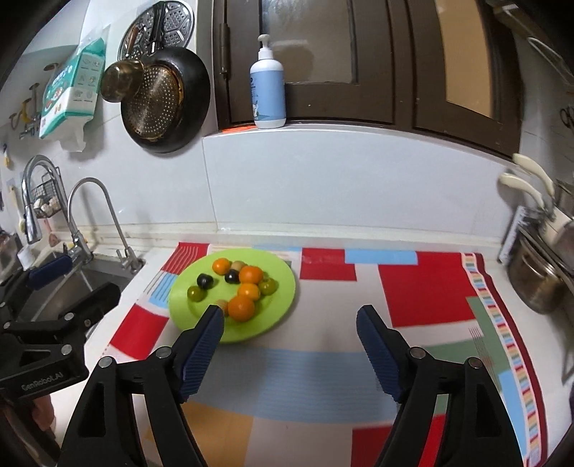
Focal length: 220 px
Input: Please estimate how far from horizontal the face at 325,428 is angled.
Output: 0°
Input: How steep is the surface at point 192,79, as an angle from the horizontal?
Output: 89°
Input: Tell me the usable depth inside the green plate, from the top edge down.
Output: 0.6 inches
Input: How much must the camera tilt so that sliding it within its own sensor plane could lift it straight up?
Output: 31°
